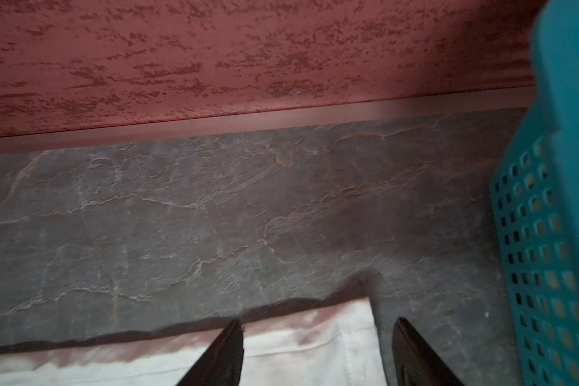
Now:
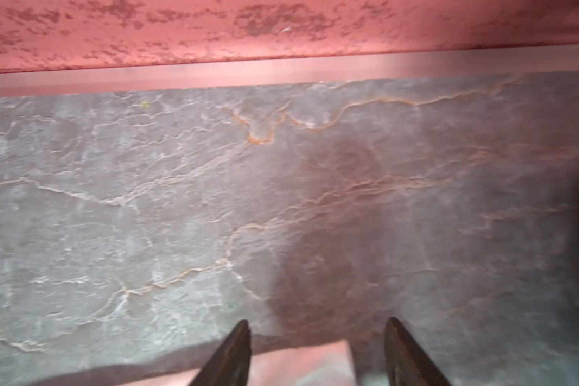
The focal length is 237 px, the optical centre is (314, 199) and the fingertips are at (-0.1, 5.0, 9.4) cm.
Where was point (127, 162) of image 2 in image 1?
[198, 181]
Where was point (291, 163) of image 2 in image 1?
[303, 177]
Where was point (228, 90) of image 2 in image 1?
[261, 132]
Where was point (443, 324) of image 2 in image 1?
[403, 274]
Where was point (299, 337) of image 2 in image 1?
[311, 285]
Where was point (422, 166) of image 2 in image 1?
[388, 175]
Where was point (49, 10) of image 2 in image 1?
[154, 91]
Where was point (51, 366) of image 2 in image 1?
[155, 310]
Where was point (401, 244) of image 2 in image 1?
[375, 225]
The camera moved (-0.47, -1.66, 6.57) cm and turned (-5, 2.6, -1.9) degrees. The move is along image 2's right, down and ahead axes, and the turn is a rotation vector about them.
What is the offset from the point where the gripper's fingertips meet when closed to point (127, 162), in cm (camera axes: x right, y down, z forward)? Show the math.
In image 1: (198, 181)
Lens distortion: small
Corrected for the turn = (198, 181) rotated by (5, -2.6, 1.9) degrees = (184, 155)
Shift in x = 184 - 127 = 57 px
Pixels from centre = 184 - 314 = -130 px
Depth = (focal length · move right - pixels from centre · move ahead) / shift = (237 · (-0.47) - (-130) · 6.57) / 57 = (-111.39 - (-854.1)) / 57 = 742.71 / 57 = 13.0 cm
Right of the camera = (x - centre x) · depth / focal length = (127 - 314) · 13.0 / 237 = -10.3 cm
Down from the camera = (y - centre y) · depth / focal length = (162 - 199) · 13.0 / 237 = -2.0 cm
From the fingertips = (right, down, depth) - fingertips = (-10.3, -2.0, 13.0) - (-0.1, 5.0, 9.4) = (-10.2, -7.0, 3.6) cm
If I closed now, would that point be between the fingertips? no
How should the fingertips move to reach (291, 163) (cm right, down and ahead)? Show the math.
In image 1: (303, 177)
Lens distortion: small
Corrected for the turn = (303, 177) rotated by (5, -2.6, 1.9) degrees = (293, 155)
Shift in y = 155 - 163 = -8 px, too small to triangulate
Depth ≈ 12.5 cm
Right of the camera = (x - centre x) · depth / focal length = (291 - 314) · 12.5 / 237 = -1.2 cm
Down from the camera = (y - centre y) · depth / focal length = (163 - 199) · 12.5 / 237 = -1.9 cm
From the fingertips = (right, down, depth) - fingertips = (-1.2, -1.9, 12.5) - (-0.1, 5.0, 9.4) = (-1.1, -6.9, 3.1) cm
If I closed now, would that point be between the fingertips? no
